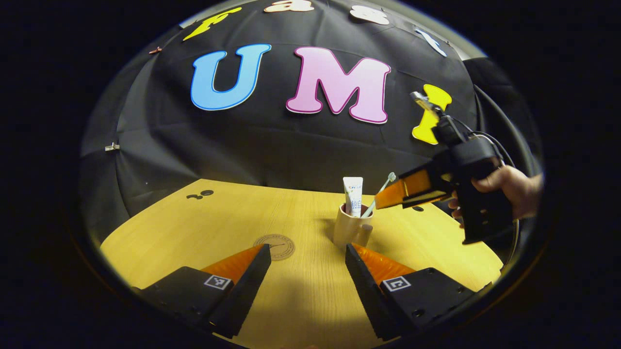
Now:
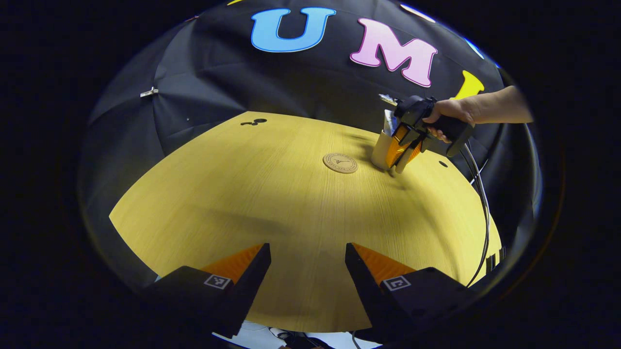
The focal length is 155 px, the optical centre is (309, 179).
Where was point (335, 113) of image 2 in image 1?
[283, 176]
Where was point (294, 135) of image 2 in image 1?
[231, 211]
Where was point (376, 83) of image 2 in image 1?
[321, 135]
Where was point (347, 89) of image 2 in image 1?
[290, 147]
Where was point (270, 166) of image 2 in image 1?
[195, 253]
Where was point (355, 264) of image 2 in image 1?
on the gripper
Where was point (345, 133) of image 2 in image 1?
[293, 200]
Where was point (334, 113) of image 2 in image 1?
[282, 177]
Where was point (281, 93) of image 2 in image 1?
[225, 159]
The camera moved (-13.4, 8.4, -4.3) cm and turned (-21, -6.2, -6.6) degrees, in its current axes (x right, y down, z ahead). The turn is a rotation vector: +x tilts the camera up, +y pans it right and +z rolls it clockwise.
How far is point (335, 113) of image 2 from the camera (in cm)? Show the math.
Match in image 1: (283, 176)
Lens distortion: too large to triangulate
Estimated depth ≈ 60.2 cm
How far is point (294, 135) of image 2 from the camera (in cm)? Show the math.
Match in image 1: (231, 211)
Lens distortion: too large to triangulate
Estimated depth ≈ 47.5 cm
